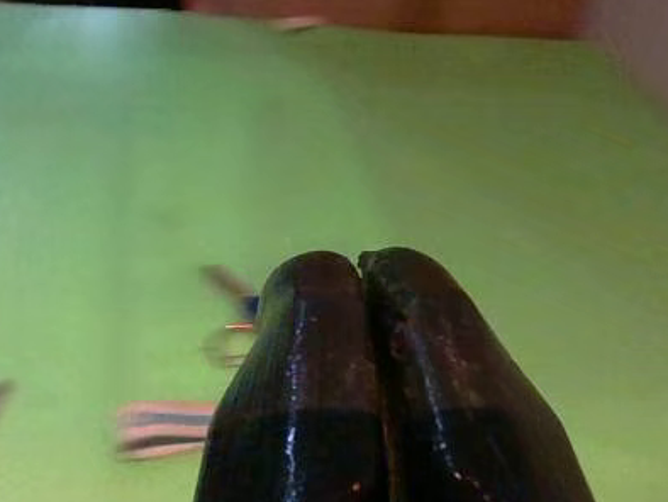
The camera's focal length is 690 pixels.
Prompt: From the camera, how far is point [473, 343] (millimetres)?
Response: Looks like 71 mm.

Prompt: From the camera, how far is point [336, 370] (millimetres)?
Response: Looks like 66 mm.

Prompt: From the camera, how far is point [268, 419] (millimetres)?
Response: Looks like 62 mm.

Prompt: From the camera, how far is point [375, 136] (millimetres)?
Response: Looks like 433 mm.

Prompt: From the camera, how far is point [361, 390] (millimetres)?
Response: Looks like 66 mm.

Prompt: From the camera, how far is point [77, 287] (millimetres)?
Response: Looks like 294 mm.

